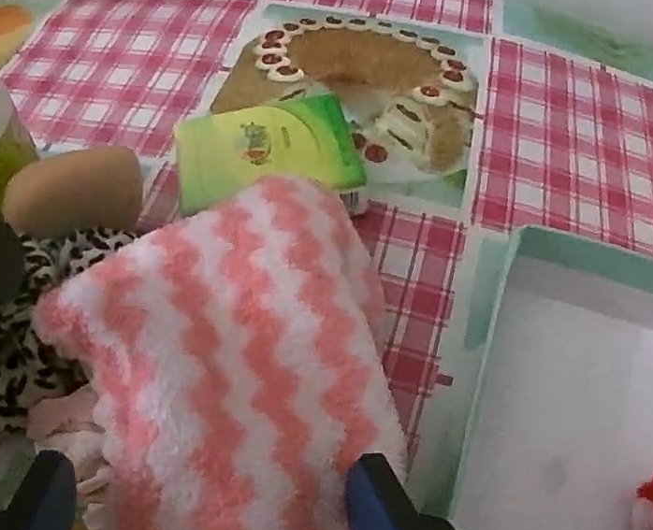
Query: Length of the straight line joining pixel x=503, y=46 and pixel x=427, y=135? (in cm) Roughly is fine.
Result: 8 cm.
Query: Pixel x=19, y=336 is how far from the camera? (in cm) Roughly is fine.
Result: 15 cm.
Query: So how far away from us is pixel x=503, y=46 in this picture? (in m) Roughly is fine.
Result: 0.27 m.
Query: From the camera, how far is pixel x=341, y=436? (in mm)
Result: 126 mm.
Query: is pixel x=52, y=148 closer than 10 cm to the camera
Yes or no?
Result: No.
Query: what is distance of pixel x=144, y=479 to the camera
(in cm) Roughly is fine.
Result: 11 cm.
